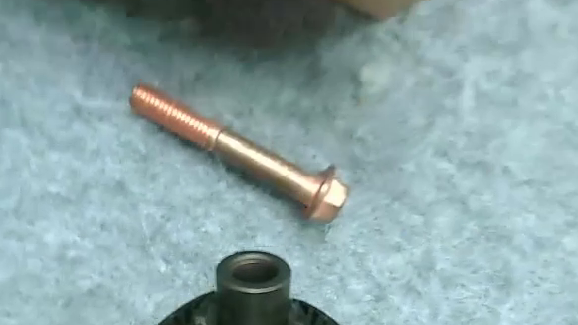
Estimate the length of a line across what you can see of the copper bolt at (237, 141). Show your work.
True span ≈ 7.4 cm
Endpoints: (142, 83), (342, 206)
Span in pixels = √((342 - 142)² + (206 - 83)²) = 235 px
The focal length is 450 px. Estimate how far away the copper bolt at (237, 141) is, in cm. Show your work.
Depth = focal length × true span / span in pixels = 450 × 7.4 / 235 = 14.2 cm
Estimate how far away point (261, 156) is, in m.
0.14
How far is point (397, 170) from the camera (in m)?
0.15
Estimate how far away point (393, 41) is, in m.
0.14
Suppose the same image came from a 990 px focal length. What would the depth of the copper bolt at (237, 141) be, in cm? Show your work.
Depth = focal length × true span / span in pixels = 990 × 7.4 / 235 = 31.2 cm
